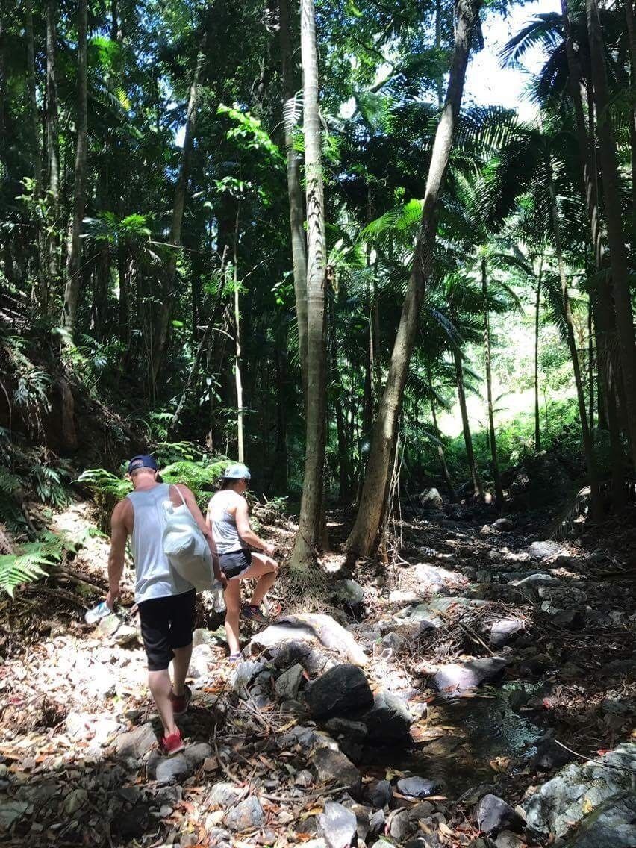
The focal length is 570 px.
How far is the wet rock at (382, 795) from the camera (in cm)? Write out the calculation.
Edges: (382, 779), (382, 808)
Physical size: about 16.2 cm
Size in pixels = 808 - 779 = 29 px
Distance from the camera = focal length * physical size / size in pixels = 570 * 16.2 / 29 = 318.4 cm
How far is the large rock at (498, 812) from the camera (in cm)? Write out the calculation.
Edges: (473, 820), (522, 820)
Physical size: about 25.8 cm
Size in pixels = 522 - 473 = 49 px
Distance from the camera = focal length * physical size / size in pixels = 570 * 25.8 / 49 = 300.1 cm
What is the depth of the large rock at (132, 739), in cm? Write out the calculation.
Edges: (115, 754), (155, 734)
Physical size: about 28.5 cm
Size in pixels = sqrt((155 - 115)^2 + (754 - 734)^2) = 45 px
Distance from the camera = focal length * physical size / size in pixels = 570 * 28.5 / 45 = 361.0 cm
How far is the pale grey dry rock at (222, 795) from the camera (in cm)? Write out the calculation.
Edges: (207, 795), (239, 795)
Physical size: about 17.9 cm
Size in pixels = 239 - 207 = 32 px
Distance from the camera = focal length * physical size / size in pixels = 570 * 17.9 / 32 = 318.8 cm
